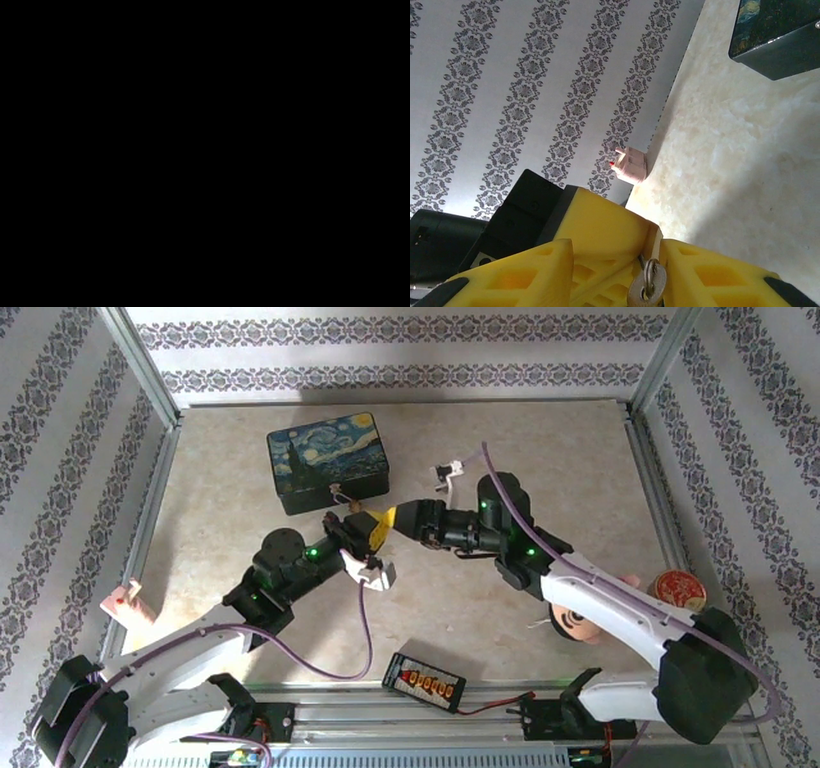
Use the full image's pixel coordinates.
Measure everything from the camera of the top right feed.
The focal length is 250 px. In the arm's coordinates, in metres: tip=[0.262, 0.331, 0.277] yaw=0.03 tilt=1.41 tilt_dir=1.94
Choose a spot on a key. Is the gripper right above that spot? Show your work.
Key: at (647, 291)
Where the gripper would land: (616, 251)
Gap right in the image: about 0.012 m
Gap up in the image: about -0.016 m
Image right, in the arm's axes = (cos(yaw), sin(yaw)) = (cos(0.03), sin(0.03)) = (1.000, 0.030)
Image up, in the arm's axes = (-sin(yaw), cos(yaw)) = (-0.030, 1.000)
Move = gap right * image right + gap up * image up = 0.012 * (1.000, 0.030) + (-0.016) * (-0.030, 1.000) = (0.012, -0.016) m
Target = tip + move = (0.262, 0.331) + (0.012, -0.016) = (0.274, 0.315) m
Distance to move = sqrt(0.012^2 + (-0.016)^2) = 0.02000 m
Lined up (within 0.02 m)? 0.02000 >= 0.02, so no
